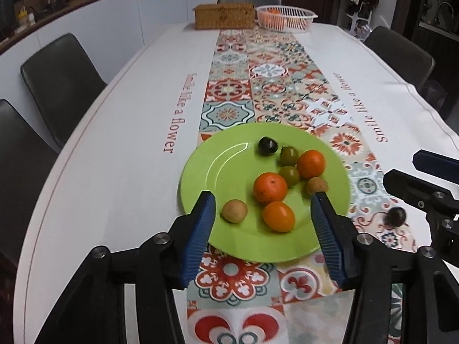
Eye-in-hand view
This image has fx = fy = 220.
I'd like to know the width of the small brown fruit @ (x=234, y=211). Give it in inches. Probably around 1.1 inches.
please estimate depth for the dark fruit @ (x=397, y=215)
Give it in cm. I'd say 24.4 centimeters.
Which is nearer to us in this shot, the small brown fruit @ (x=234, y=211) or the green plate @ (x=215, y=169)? The small brown fruit is in front.
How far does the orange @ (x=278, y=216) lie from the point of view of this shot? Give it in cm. Maybe 23.2 centimeters.
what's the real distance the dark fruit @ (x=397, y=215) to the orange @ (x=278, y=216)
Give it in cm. That's roughly 16.0 centimeters.
